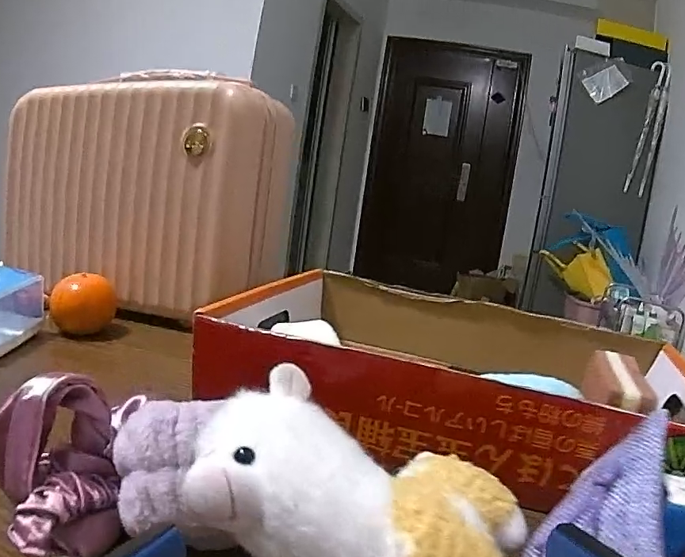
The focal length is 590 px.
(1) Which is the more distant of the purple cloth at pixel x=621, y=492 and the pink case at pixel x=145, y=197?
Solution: Depth comparison of the purple cloth at pixel x=621, y=492 and the pink case at pixel x=145, y=197: the farther is the pink case.
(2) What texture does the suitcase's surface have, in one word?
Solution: ribbed
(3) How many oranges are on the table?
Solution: one
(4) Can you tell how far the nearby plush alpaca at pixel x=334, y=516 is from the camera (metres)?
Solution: The nearby plush alpaca at pixel x=334, y=516 lies at roughly 0.171 m from the camera.
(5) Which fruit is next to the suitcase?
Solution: an orange
